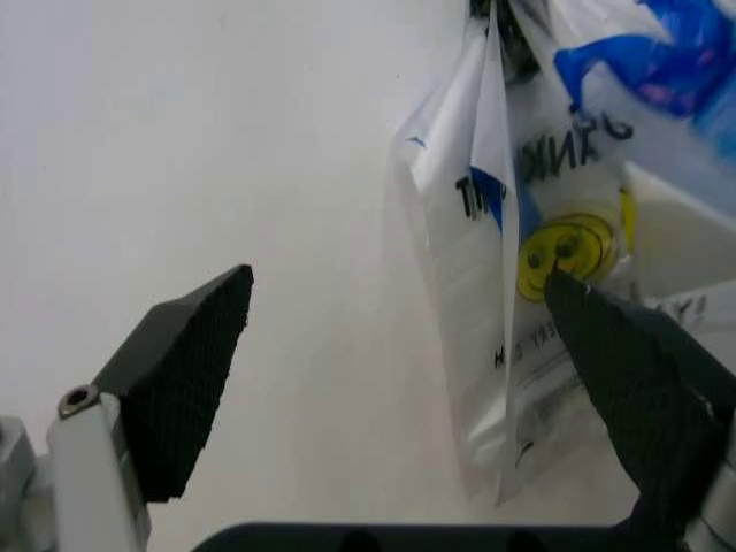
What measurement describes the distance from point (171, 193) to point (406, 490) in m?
0.362

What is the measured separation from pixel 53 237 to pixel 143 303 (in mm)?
91

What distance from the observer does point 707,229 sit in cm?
37.6

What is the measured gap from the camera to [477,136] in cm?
37.6

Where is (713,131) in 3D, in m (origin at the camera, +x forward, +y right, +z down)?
(0.362, 0.339, -0.107)

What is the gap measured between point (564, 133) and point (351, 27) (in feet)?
0.776

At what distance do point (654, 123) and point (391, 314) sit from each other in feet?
0.991

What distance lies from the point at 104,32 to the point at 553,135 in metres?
0.447

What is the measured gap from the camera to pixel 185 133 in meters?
0.365

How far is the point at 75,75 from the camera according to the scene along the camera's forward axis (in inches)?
13.51

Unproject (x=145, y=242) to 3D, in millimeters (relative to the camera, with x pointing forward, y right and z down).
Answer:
(370, -219, -27)

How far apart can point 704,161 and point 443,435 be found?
34.2 cm

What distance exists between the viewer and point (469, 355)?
38.8 cm

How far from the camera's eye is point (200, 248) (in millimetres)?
380

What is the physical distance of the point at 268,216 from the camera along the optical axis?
1.275ft

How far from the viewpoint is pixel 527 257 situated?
1.328 ft

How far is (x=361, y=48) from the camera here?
0.386 meters

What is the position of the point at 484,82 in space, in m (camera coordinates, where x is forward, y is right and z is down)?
(0.381, 0.122, -0.150)
